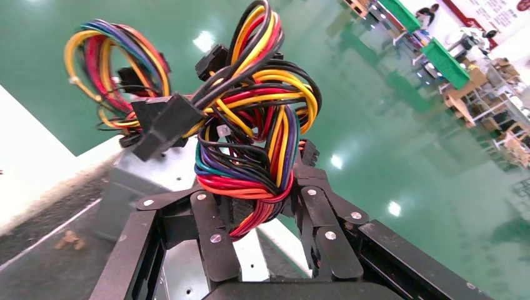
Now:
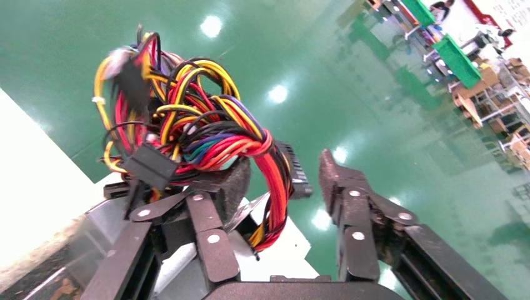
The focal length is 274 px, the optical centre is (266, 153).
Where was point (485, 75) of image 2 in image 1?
[473, 76]
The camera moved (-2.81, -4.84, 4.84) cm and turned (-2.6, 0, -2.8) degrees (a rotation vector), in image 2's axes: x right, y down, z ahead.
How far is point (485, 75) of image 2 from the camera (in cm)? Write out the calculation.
In image 1: (473, 76)
Lens distortion: small
With the camera's turn undone = (473, 76) rotated by (2.6, 0, 2.8) degrees = (480, 73)
Disparity in x = 480 - 485 = -5 px, too small to triangulate
Depth ≈ 399.3 cm
